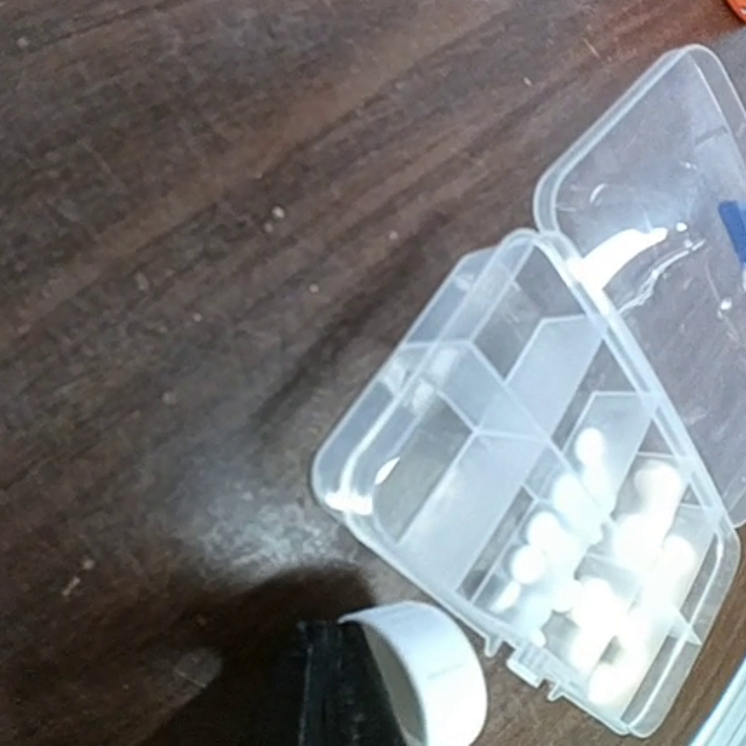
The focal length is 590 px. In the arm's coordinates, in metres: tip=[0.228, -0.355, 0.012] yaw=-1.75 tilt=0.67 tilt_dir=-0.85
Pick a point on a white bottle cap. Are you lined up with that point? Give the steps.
White bottle cap: pixel (428, 663)
Spot straight below the gripper: (324, 649)
Offset right in the picture ≈ 0.006 m
Offset up in the picture ≈ 0.004 m
Picture right, in the arm's axes = (cos(yaw), sin(yaw)) = (cos(-1.75), sin(-1.75)) = (-0.178, -0.984)
Picture up, in the arm's axes = (-sin(yaw), cos(yaw)) = (0.984, -0.178)
Move = offset right · picture right + offset up · picture up = 0.006 · (-0.178, -0.984) + 0.004 · (0.984, -0.178) = (0.003, -0.007) m
Target = tip + move = (0.228, -0.355) + (0.003, -0.007) = (0.231, -0.362) m
Distance to move = √(0.003² + (-0.007)²) = 0.008 m
Lined up (within 0.02 m)? 0.008 < 0.02, so yes
